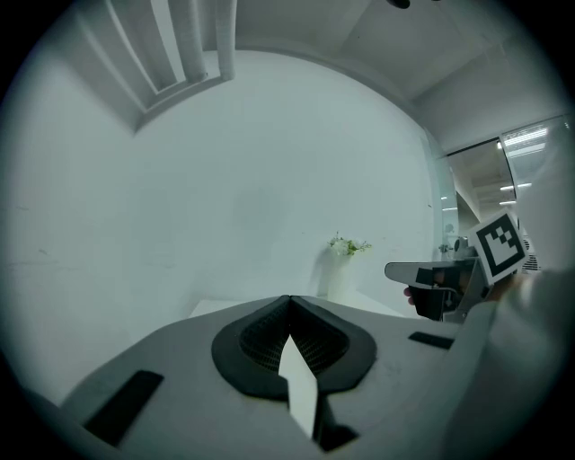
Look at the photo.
- estimated 3D distance, the vase seen at (339, 274) to pixel (289, 212): 342 millimeters.
- Distance (pixel (312, 199), pixel (306, 182)): 82 millimeters.
- pixel (269, 350) → pixel (316, 245) length: 574 millimeters.
- the vase seen at (339, 274) z distance from camera: 531 millimeters.
- pixel (269, 350) depth from viewpoint: 74 millimeters.
- pixel (316, 245) camera range: 629 millimeters.
- pixel (244, 243) depth: 552 millimeters.
- pixel (312, 199) depth: 630 millimeters.
